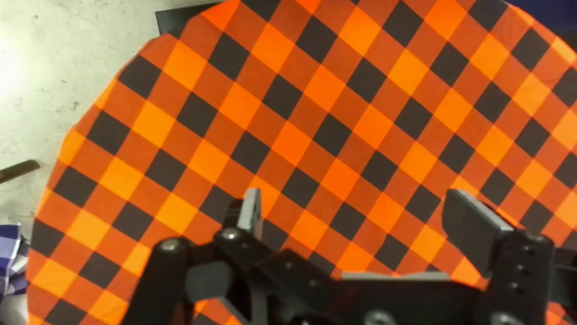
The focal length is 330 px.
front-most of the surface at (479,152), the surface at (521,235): the surface at (521,235)
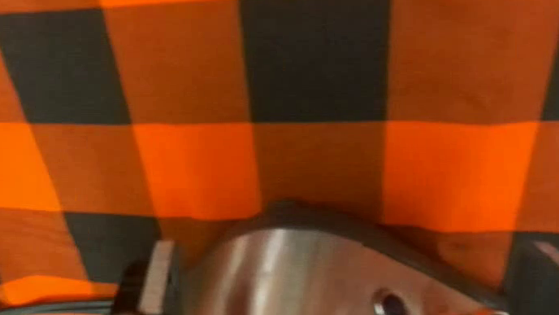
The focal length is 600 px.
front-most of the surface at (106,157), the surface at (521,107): the surface at (521,107)
